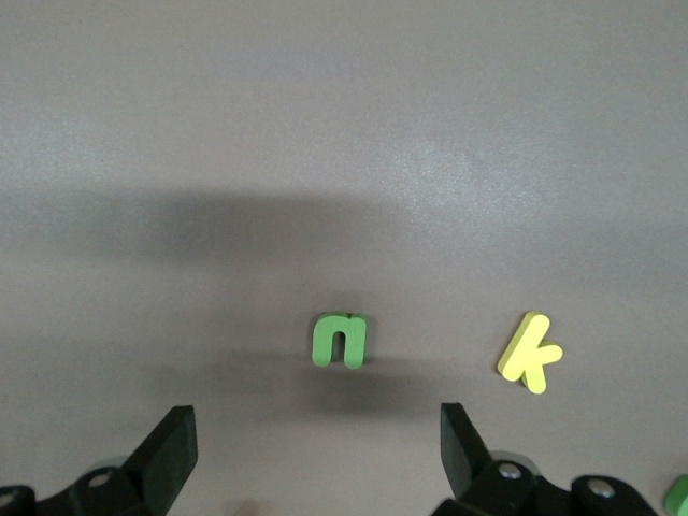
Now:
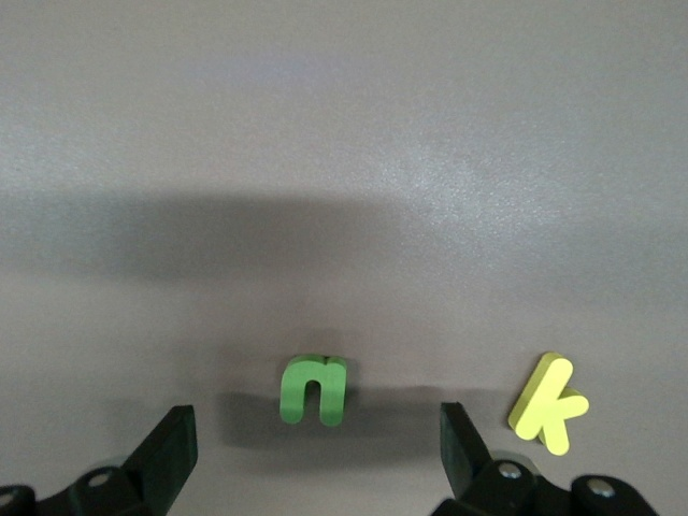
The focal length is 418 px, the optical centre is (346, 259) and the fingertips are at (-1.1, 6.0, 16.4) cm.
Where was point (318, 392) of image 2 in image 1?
[343, 341]
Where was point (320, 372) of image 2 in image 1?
[345, 325]
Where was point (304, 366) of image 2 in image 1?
[332, 319]
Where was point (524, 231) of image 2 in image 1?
[511, 212]
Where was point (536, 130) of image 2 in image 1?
[523, 128]
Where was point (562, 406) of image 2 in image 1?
[541, 354]
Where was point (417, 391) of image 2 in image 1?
[423, 343]
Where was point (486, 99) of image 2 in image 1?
[481, 102]
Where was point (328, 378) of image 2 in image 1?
[351, 330]
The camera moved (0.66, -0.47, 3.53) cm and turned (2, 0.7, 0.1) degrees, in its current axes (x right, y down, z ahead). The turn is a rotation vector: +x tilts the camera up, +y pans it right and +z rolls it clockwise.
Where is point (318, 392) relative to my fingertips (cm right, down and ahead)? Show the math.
Same point in image 1: (343, 341)
Lens distortion: small
Corrected for the turn = (343, 341) rotated by (-2, -0.7, -0.1) degrees = (338, 356)
Parallax in y = 356 - 392 = -36 px
Pixels from centre = 356 - 259 = 97 px
Depth = (focal length · move down - pixels from centre · move ahead) / parallax = (418 · (-0.47) - 97 · 3.53) / (-36) = (-196.46 - 342.41) / (-36) = -538.87 / (-36) = 15.0 cm
Right of the camera = (x - centre x) · depth / focal length = (318 - 346) · 15.0 / 418 = -1.0 cm
Down from the camera = (y - centre y) · depth / focal length = (392 - 259) · 15.0 / 418 = 4.8 cm
Offset = (right, down, depth) - fingertips = (-1.0, 4.8, 15.0) - (-1.1, 6.0, 16.4) = (0.1, -1.2, -1.4) cm
If I closed now, would that point be between the fingertips? maybe
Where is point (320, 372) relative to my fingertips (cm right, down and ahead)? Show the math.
Same point in image 1: (345, 325)
Lens distortion: small
Corrected for the turn = (345, 325) rotated by (-2, -0.7, -0.1) degrees = (340, 340)
Parallax in y = 340 - 372 = -32 px
Pixels from centre = 340 - 259 = 81 px
Depth = (focal length · move down - pixels from centre · move ahead) / parallax = (418 · (-0.47) - 81 · 3.53) / (-32) = (-196.46 - 285.93) / (-32) = -482.39 / (-32) = 15.1 cm
Right of the camera = (x - centre x) · depth / focal length = (320 - 346) · 15.1 / 418 = -0.9 cm
Down from the camera = (y - centre y) · depth / focal length = (372 - 259) · 15.1 / 418 = 4.1 cm
Offset = (right, down, depth) - fingertips = (-0.9, 4.1, 15.1) - (-1.1, 6.0, 16.4) = (0.2, -1.9, -1.3) cm
If I closed now, would that point be between the fingertips? no
